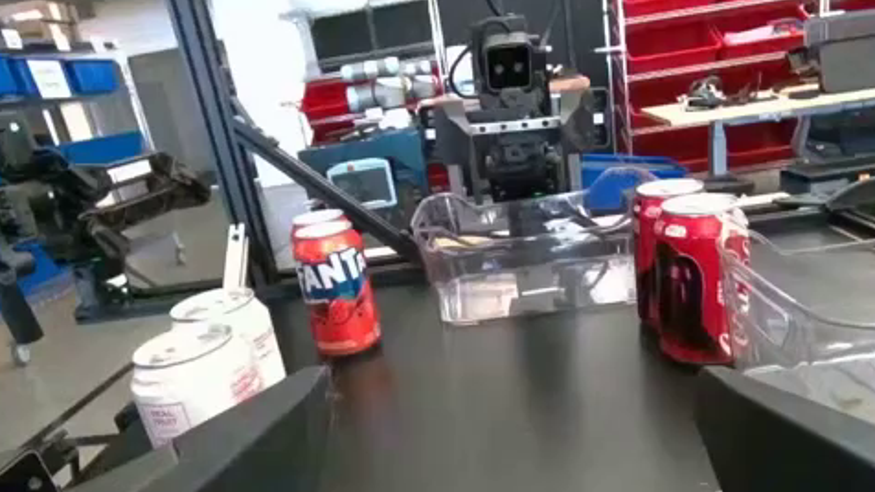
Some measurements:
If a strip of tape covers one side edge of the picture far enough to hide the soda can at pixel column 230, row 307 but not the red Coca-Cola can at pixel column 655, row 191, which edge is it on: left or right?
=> Left.
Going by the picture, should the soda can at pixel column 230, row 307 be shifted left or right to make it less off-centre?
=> Right.
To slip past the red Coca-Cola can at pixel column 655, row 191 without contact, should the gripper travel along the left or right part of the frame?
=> Left.
